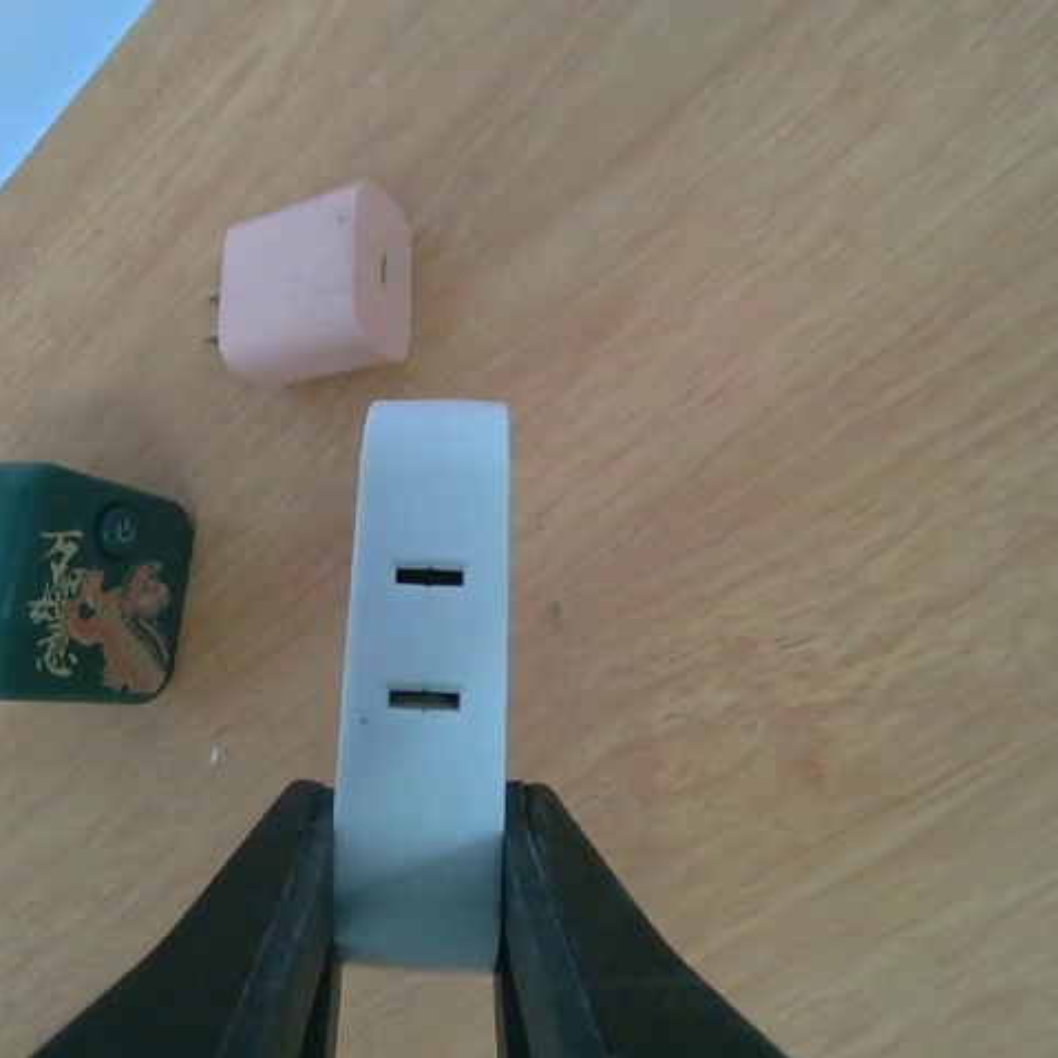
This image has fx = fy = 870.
To widen the gap between the white plug block at [422, 641] and the dark green cube socket by moving only the white plug block at [422, 641], should it be shoved left or right in the image?
A. right B. left

A. right

If a pan meant to centre the pink adapter went the wrong way, which edge of the view would the pink adapter drift toward, right or left?
A. left B. right

A. left

By the rule that equal-sized things look smaller with distance, which of two equal-sized objects at these positions would seem smallest, the white plug block at [422, 641] or the pink adapter?
A. the pink adapter B. the white plug block

A. the pink adapter

If the dark green cube socket is dragged toward the pink adapter, which side of the dark green cube socket trails, left or right?
A. left B. right

A. left

Moving straight at a fixed speed, which of the white plug block at [422, 641] or the pink adapter would take the camera more seconds to touch?
A. the white plug block B. the pink adapter

B. the pink adapter

